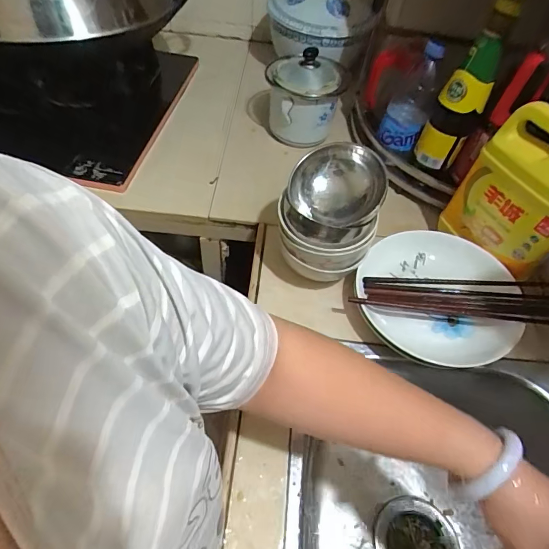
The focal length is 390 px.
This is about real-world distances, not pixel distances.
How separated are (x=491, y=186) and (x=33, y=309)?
524 millimetres

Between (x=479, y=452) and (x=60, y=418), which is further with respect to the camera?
(x=479, y=452)

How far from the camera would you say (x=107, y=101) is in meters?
0.708

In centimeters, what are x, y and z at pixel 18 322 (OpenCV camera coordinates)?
(-9.4, 1.8, 14.3)

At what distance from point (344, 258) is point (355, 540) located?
37.0 cm

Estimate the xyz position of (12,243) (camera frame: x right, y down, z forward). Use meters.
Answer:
(-0.097, -0.012, 0.145)

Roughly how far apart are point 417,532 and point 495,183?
0.473m

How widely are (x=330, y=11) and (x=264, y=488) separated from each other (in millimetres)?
831

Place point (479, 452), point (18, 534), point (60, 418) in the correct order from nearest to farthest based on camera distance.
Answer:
1. point (18, 534)
2. point (60, 418)
3. point (479, 452)

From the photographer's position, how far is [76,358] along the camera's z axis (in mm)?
162

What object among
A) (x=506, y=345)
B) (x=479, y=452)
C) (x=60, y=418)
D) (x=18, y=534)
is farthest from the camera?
(x=506, y=345)

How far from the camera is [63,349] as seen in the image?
15.8cm

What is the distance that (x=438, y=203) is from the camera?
660 mm

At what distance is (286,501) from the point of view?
39.7 centimetres

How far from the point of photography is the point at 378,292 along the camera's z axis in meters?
0.518

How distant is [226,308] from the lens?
26.2 cm

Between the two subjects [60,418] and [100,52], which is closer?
[60,418]

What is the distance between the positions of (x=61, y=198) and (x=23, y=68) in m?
0.705

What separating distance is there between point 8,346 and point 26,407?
24 millimetres

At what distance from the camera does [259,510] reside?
39.1 centimetres

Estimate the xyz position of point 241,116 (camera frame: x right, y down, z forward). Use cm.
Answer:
(-6.2, -29.9, 74.1)

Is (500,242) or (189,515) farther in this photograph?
(500,242)

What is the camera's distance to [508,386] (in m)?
0.512
